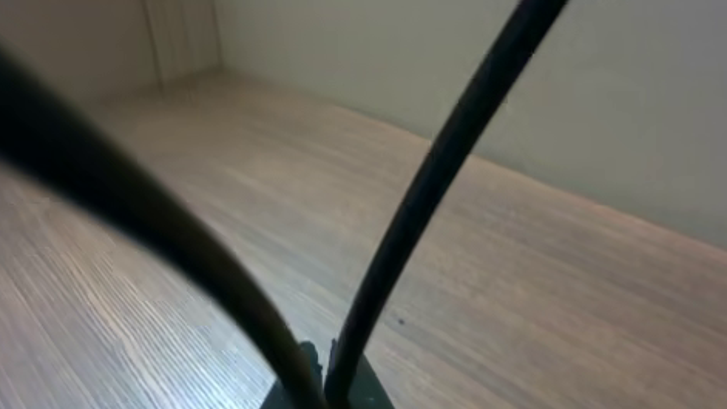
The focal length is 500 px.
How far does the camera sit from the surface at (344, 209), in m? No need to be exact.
0.46

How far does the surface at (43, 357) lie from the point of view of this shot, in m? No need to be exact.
0.32

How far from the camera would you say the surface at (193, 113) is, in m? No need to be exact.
0.66

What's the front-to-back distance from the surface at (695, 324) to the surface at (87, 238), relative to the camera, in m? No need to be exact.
0.08

